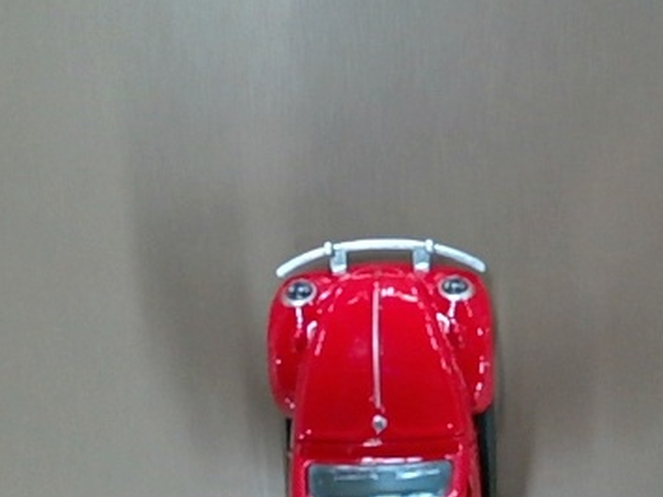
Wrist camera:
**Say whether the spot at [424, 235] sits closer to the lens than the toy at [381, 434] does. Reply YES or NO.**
NO

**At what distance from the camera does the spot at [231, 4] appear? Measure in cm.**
Depth: 15.6 centimeters.

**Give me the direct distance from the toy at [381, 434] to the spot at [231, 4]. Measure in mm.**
Looks like 92 millimeters.

